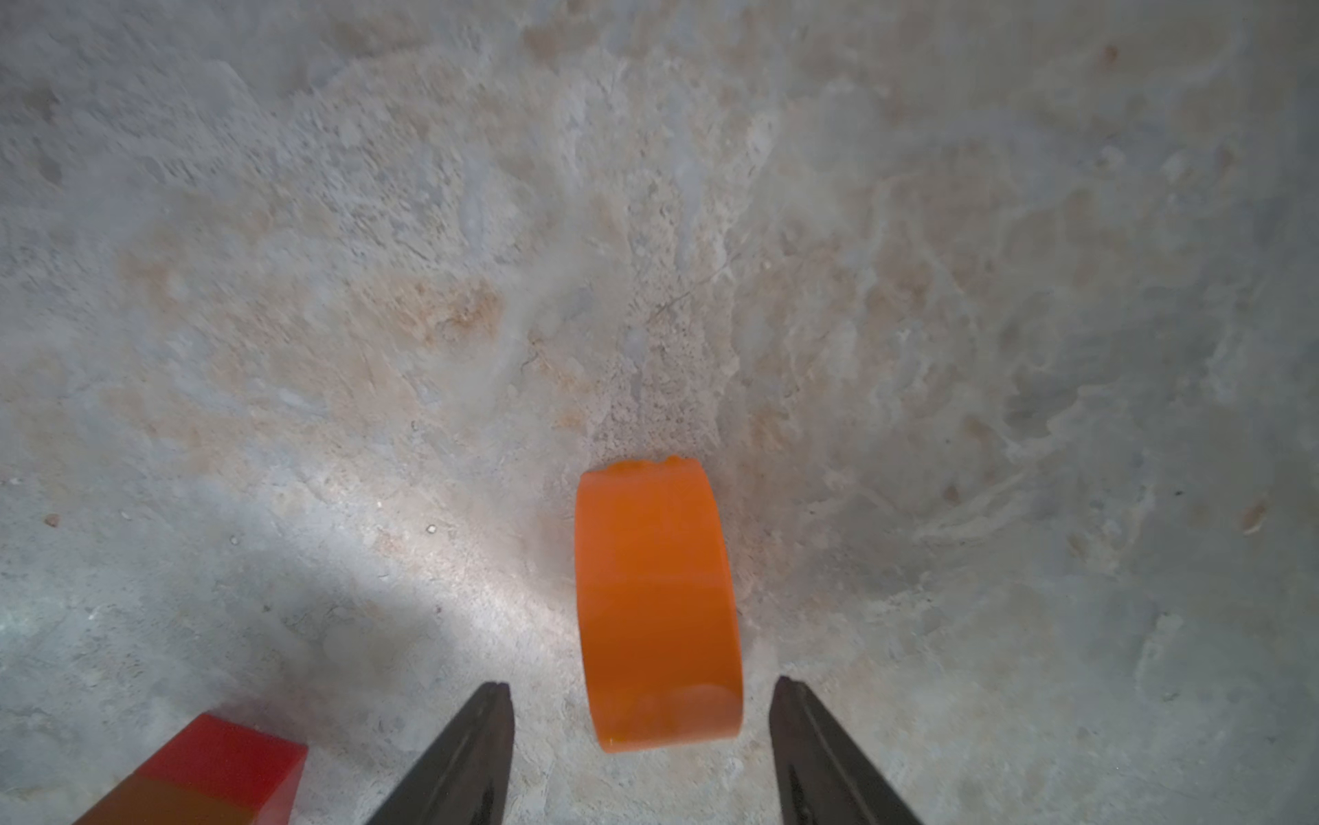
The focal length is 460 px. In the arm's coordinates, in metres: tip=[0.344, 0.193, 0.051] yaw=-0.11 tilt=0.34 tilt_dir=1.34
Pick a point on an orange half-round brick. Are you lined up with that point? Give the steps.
Orange half-round brick: at (654, 592)
Spot straight below the gripper: (641, 686)
Error right in the image ≈ 0.003 m
Error up in the image ≈ 0.018 m
Image right, in the arm's axes = (cos(yaw), sin(yaw)) = (cos(-0.11), sin(-0.11)) = (0.994, -0.110)
Image up, in the arm's axes = (-sin(yaw), cos(yaw)) = (0.110, 0.994)
Move = error right * image right + error up * image up = 0.003 * (0.994, -0.110) + 0.018 * (0.110, 0.994) = (0.005, 0.018) m
New position = tip + move = (0.344, 0.193) + (0.005, 0.018) = (0.349, 0.211) m
Length of the move = sqrt(0.005^2 + 0.018^2) = 0.019 m
Lined up (within 0.02 m)? 0.019 < 0.02, so yes
